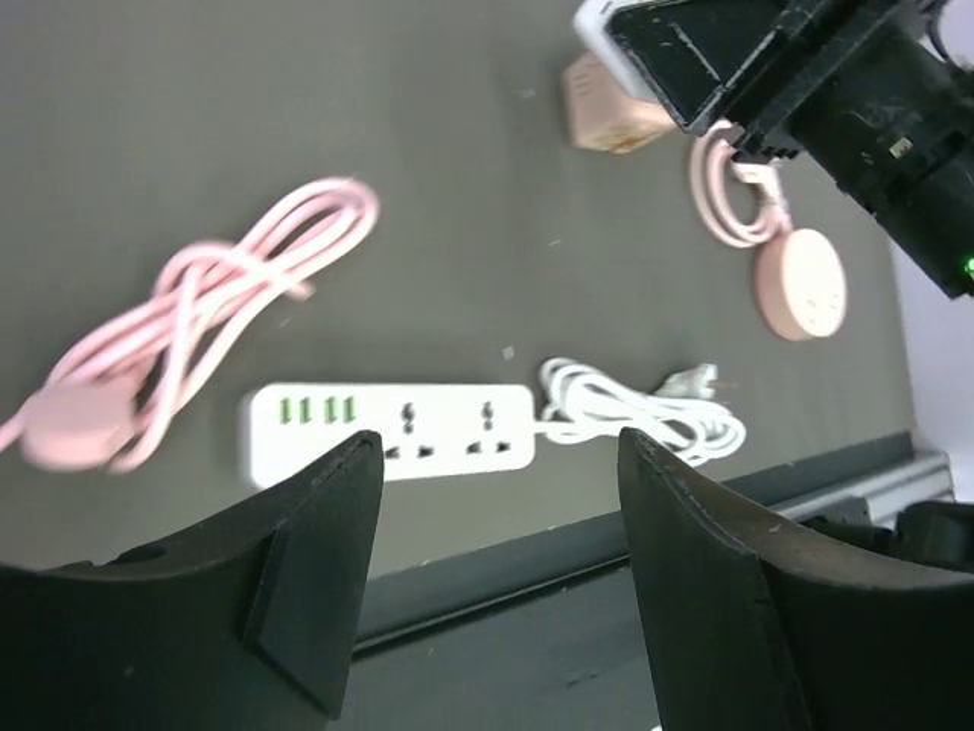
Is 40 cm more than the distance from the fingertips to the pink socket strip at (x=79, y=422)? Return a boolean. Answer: true
